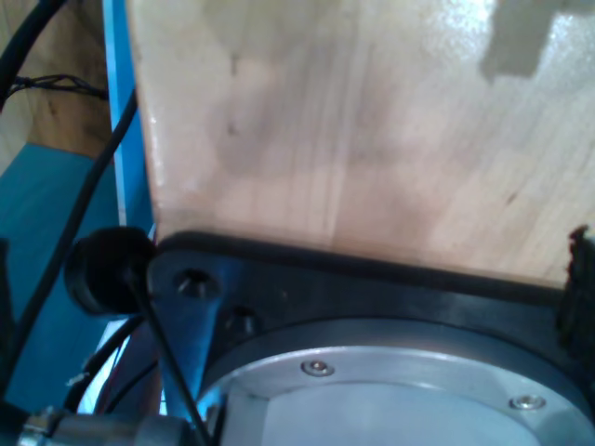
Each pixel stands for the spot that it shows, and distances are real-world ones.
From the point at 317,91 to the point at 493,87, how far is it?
0.032 metres

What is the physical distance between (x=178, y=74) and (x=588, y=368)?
104 millimetres

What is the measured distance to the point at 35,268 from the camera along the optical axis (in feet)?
3.413

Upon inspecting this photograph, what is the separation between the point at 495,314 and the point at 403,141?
0.176ft

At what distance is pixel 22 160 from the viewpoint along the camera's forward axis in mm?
1162

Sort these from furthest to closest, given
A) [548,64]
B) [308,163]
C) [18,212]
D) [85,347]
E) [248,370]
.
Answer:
[18,212]
[85,347]
[248,370]
[308,163]
[548,64]

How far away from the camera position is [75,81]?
1.011 metres

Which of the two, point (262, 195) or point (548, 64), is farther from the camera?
point (262, 195)

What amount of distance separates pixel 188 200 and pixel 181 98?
0.028m

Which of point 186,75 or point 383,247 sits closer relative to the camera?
point 186,75

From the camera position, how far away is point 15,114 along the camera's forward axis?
3.609ft

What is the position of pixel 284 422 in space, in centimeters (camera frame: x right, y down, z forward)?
(-0.3, 4.9, 14.4)

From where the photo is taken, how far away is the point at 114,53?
31.72 inches

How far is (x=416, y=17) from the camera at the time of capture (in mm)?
96

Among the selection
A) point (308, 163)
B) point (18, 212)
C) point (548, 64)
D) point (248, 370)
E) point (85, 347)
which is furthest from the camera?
point (18, 212)

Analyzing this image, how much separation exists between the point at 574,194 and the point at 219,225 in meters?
0.078

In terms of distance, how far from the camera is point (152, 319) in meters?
0.150

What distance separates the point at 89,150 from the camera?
114.0 centimetres

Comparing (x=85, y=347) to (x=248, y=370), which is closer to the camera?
(x=248, y=370)

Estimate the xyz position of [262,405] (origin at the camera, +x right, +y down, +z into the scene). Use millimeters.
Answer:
(-9, 48, 153)

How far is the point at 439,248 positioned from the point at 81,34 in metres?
0.963

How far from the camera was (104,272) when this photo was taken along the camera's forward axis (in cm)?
14.9

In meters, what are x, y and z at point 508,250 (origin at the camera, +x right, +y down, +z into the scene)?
(0.049, 0.005, 0.131)
